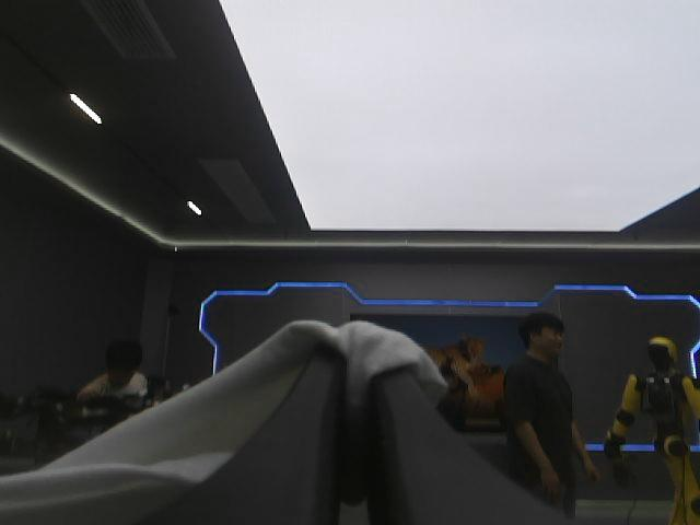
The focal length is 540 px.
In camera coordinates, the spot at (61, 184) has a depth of 3.859 m.
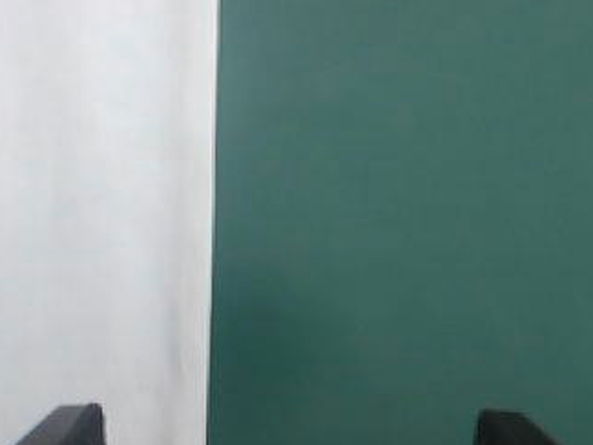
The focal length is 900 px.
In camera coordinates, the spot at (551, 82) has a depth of 0.271 m.
